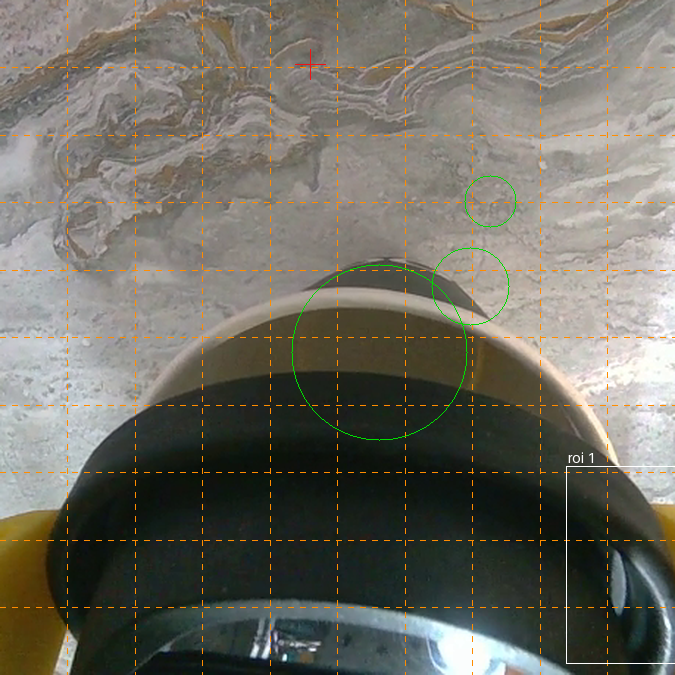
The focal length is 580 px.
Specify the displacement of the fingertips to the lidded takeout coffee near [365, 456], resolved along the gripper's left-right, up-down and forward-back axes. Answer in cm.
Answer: 0.1 cm to the right / 3.3 cm up / 2.0 cm back
